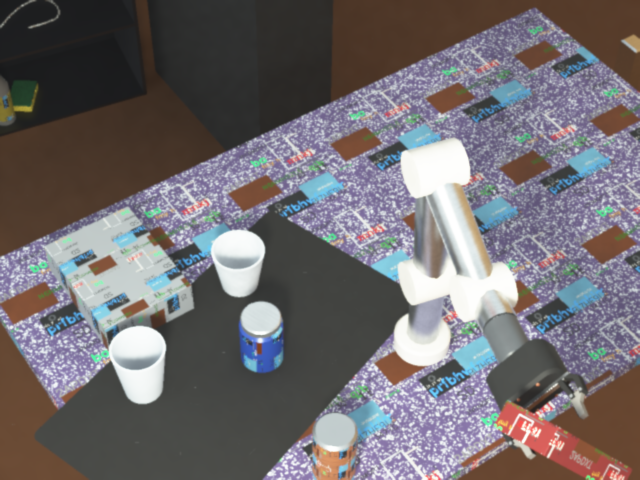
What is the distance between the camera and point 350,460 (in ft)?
6.108

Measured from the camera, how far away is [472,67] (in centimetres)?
253.7

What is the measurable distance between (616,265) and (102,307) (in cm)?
88.7

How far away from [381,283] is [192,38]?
1.399 m

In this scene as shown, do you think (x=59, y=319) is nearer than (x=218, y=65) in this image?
Yes

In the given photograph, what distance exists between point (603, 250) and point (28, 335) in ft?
3.287

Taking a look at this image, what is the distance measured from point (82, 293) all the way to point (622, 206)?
0.977 m

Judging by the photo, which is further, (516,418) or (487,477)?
(487,477)

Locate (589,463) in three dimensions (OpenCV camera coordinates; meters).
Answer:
(0.339, 0.281, 1.589)

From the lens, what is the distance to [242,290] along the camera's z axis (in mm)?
2135

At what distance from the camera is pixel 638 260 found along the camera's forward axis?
2215mm

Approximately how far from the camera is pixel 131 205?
2.286 metres

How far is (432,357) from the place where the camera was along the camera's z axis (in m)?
2.046

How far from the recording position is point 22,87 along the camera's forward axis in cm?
362.1

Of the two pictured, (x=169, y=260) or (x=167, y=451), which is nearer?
(x=167, y=451)

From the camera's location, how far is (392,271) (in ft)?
7.193

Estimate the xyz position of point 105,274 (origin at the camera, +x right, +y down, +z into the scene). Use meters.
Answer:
(-0.356, 0.057, 2.099)
